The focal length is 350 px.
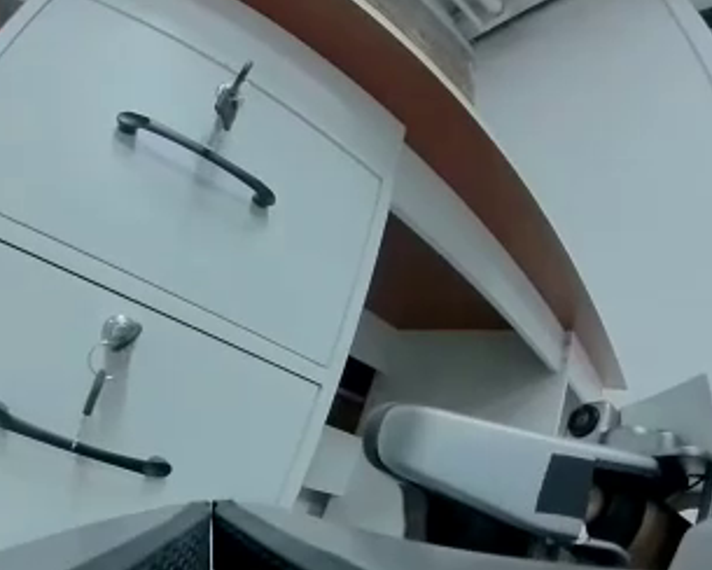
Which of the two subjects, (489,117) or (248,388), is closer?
(248,388)

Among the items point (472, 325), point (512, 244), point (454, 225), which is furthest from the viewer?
point (472, 325)

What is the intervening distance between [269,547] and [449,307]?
2.285 feet

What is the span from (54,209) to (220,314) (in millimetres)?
120

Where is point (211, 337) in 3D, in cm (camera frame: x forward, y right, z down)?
(20.4, -8.7, 3.2)

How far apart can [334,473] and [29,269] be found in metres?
0.784

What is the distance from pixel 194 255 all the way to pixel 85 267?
6.8 cm

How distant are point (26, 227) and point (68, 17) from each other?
0.519 ft

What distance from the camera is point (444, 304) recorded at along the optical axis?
2.400ft

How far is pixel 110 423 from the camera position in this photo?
0.506 feet

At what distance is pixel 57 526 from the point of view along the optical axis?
121mm

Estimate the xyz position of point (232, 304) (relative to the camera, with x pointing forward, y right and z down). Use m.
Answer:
(0.216, -0.077, 0.012)

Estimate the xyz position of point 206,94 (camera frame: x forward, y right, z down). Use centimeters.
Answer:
(22.2, -9.4, -13.8)

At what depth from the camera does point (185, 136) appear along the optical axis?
208 mm

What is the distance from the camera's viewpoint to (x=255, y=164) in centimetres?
24.2

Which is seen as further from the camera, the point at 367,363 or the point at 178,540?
the point at 367,363

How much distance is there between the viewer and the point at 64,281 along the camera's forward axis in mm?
146

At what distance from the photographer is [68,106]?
0.513 ft

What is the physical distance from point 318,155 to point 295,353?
157 mm

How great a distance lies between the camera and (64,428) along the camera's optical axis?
135 mm

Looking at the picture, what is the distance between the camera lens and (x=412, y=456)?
11.7cm

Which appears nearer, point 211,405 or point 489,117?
point 211,405

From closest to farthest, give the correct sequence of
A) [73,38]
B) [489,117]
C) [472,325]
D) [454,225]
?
[73,38] < [454,225] < [472,325] < [489,117]
